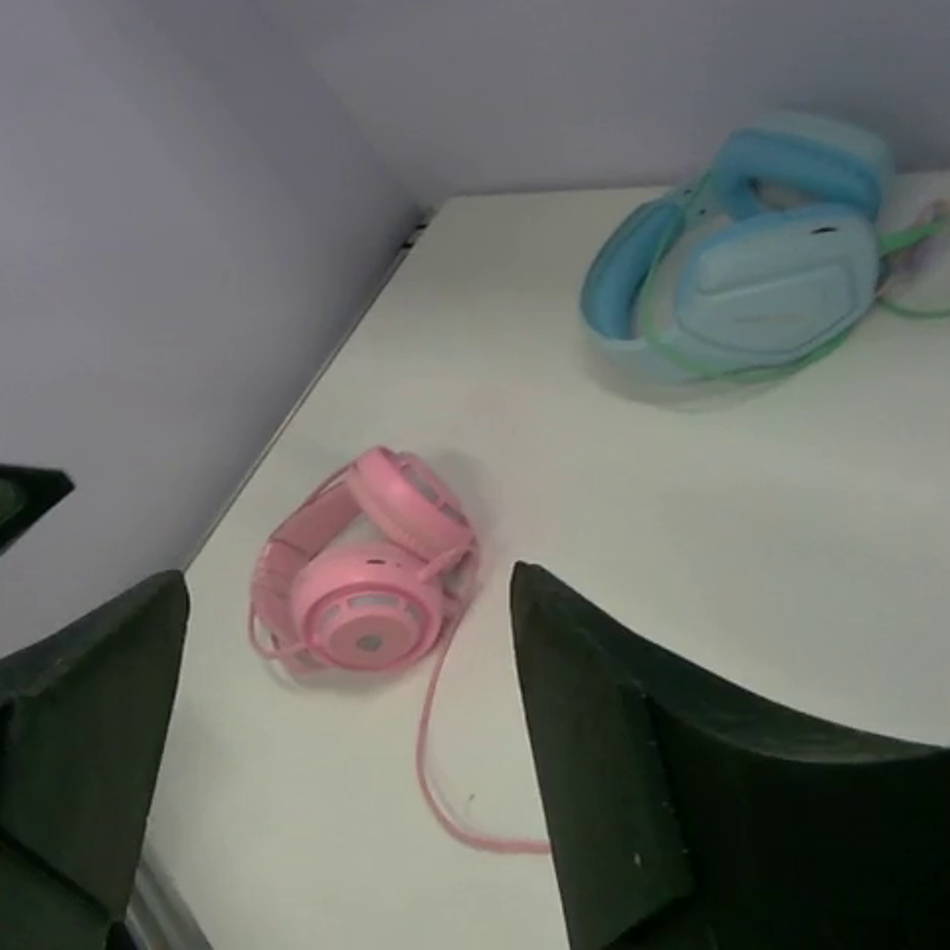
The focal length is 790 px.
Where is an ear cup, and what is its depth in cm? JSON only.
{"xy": [365, 612], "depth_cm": 50.5}
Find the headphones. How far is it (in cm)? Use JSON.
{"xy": [774, 287], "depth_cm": 44.8}
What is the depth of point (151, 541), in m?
0.851
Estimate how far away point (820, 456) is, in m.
0.454
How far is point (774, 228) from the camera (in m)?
0.449
